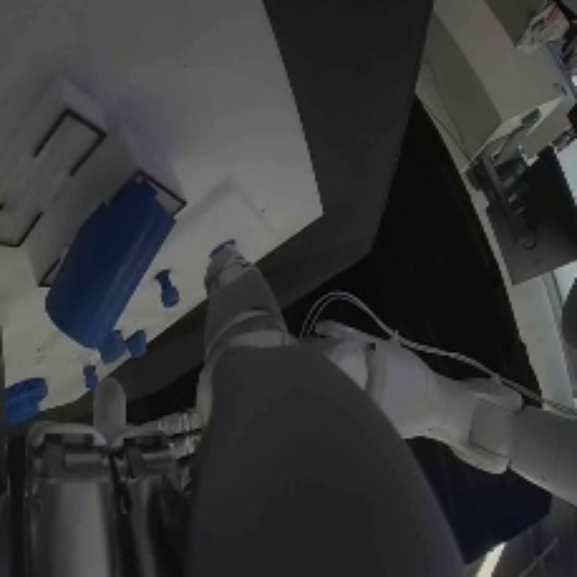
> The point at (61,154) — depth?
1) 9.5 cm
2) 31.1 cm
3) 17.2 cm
1)
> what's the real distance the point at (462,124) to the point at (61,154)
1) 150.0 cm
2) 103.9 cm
1)
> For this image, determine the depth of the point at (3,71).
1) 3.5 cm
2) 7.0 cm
2)
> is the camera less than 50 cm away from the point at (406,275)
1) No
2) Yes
1)
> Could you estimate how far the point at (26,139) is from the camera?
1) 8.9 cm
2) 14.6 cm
1)
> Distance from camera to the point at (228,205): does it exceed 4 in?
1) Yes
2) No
1)
